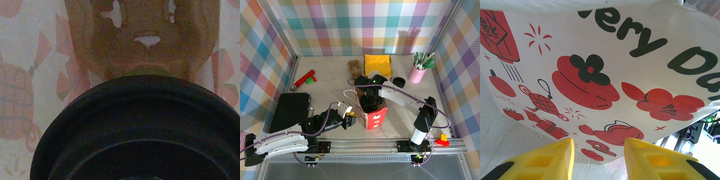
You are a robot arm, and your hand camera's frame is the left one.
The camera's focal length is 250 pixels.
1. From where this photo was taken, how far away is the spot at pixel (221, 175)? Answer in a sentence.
I'd estimate 7.0 cm.
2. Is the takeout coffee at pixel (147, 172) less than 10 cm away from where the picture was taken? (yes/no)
Yes.
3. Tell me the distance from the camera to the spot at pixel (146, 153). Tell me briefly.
7.3 cm, roughly.
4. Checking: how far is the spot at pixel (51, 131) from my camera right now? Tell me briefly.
Approximately 8.5 cm.
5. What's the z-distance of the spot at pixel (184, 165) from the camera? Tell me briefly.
Estimated at 7.2 cm.
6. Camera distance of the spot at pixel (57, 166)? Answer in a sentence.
That's 7.2 cm.
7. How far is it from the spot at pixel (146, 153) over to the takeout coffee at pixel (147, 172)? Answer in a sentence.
They're about 0.6 cm apart.
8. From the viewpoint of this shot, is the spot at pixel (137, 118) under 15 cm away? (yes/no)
Yes.
